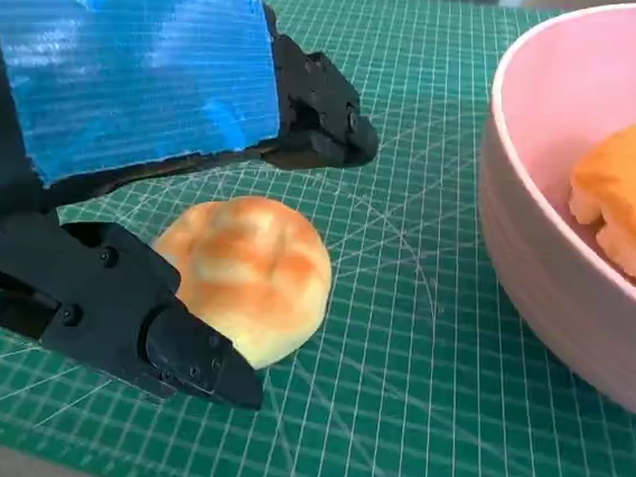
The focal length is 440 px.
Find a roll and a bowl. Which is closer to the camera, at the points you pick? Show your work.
Roll: pixel (251, 274), depth ≈ 16.7 cm
Bowl: pixel (553, 265), depth ≈ 11.8 cm
Comparison: 11.8 < 16.7
Closer: bowl
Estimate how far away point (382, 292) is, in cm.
20.9
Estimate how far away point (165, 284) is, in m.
0.09
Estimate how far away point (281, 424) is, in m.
0.17
